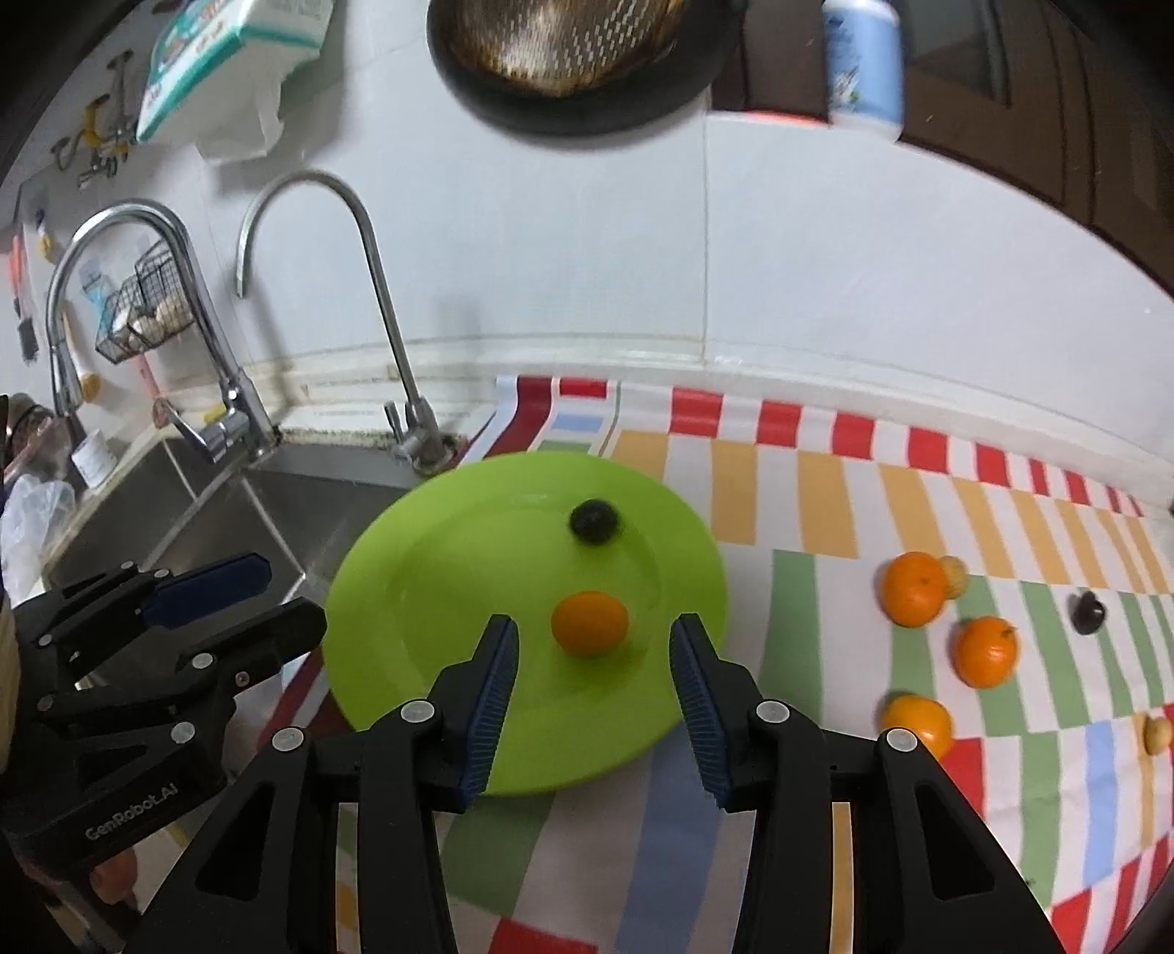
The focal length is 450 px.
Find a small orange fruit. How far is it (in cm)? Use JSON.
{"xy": [588, 624], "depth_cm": 19.9}
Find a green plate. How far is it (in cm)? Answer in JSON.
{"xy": [478, 541], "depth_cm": 27.1}
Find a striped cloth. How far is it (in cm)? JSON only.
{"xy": [625, 862], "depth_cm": 13.8}
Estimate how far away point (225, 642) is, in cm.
9.2
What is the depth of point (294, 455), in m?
0.421
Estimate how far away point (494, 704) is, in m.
0.085
